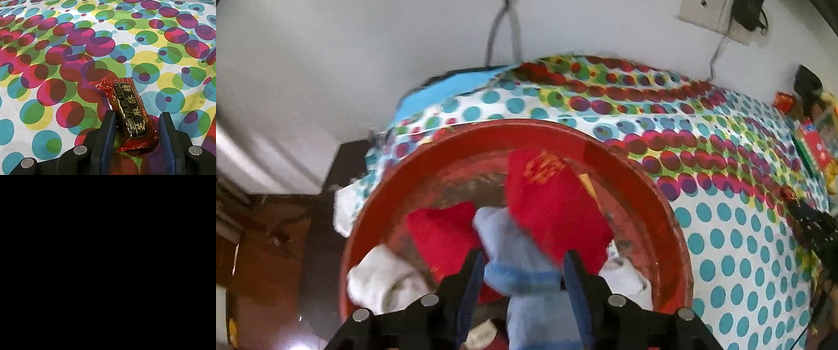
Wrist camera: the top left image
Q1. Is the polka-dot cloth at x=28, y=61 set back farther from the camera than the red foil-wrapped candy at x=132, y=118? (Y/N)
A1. Y

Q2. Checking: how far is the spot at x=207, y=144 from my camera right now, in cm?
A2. About 10.9 cm.

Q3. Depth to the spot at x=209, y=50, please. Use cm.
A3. Depth: 15.5 cm.

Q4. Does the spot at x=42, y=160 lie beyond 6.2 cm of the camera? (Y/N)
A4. Y

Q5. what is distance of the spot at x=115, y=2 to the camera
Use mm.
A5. Somewhere near 221 mm.

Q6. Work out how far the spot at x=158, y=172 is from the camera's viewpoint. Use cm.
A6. Looks like 10.4 cm.

